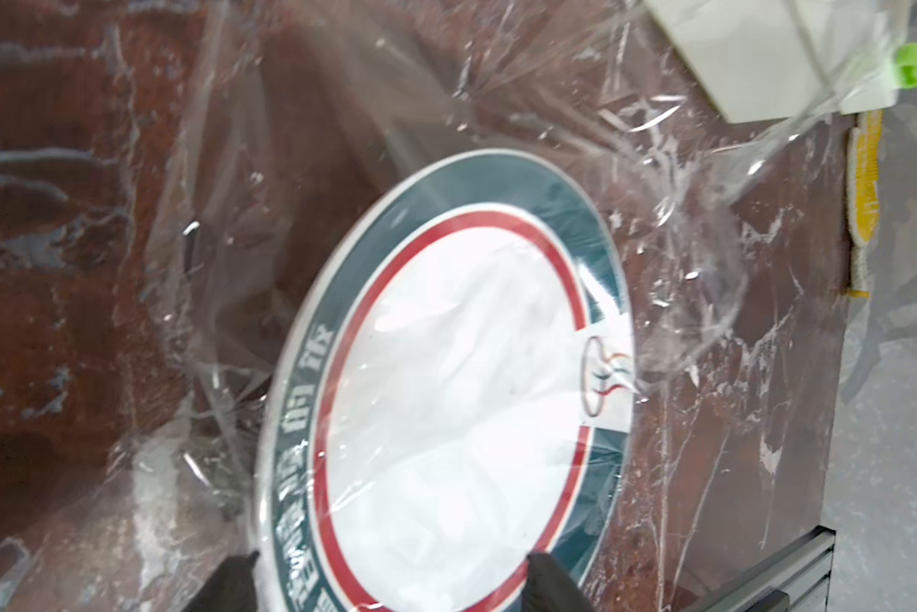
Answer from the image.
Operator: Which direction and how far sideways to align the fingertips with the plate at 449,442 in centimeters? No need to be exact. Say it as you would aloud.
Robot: right two centimetres
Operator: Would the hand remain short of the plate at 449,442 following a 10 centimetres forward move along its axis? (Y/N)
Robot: N
